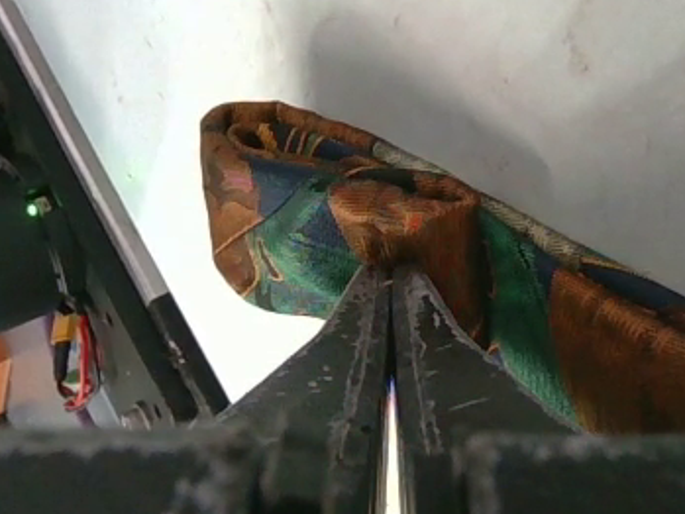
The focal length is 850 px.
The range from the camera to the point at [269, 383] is 3.7 inches.
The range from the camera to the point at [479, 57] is 5.2 inches.
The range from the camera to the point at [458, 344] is 4.0 inches.
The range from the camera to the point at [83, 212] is 12.9 inches.
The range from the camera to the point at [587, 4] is 4.4 inches.
